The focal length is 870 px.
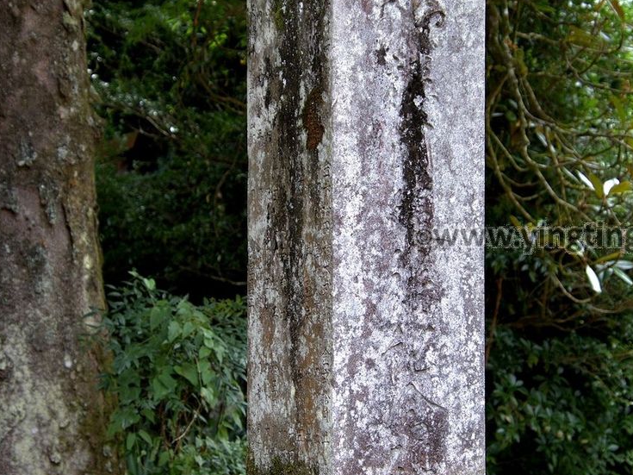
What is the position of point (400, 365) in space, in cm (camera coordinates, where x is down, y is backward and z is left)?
(32, -216, -21)

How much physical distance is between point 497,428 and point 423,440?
4089mm

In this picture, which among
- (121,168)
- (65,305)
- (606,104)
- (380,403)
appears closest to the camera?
(380,403)

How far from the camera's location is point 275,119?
2.35 metres

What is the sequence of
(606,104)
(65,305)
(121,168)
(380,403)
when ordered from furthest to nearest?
(121,168), (606,104), (65,305), (380,403)

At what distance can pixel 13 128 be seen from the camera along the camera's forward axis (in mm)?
4147

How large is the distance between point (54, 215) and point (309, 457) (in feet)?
8.04

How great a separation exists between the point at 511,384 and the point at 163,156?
365cm

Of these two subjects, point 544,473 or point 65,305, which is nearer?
point 65,305

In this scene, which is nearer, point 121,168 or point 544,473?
point 544,473

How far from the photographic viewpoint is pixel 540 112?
5154 mm

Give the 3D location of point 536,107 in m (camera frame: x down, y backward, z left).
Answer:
(-0.76, -5.04, -1.29)

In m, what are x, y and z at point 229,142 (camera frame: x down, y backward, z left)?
(-0.71, -6.54, 0.65)

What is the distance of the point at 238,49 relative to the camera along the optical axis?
6.71m

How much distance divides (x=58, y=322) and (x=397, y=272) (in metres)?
2.43

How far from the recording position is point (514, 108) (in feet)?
18.4

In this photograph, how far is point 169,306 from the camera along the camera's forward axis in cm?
392

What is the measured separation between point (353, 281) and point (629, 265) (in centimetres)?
322

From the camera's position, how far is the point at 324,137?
2.14 m

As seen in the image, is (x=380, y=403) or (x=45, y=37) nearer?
(x=380, y=403)

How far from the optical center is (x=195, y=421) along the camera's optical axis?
3.96 metres

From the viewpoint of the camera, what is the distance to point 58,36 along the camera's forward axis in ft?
14.0

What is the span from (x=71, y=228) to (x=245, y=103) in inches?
94.2
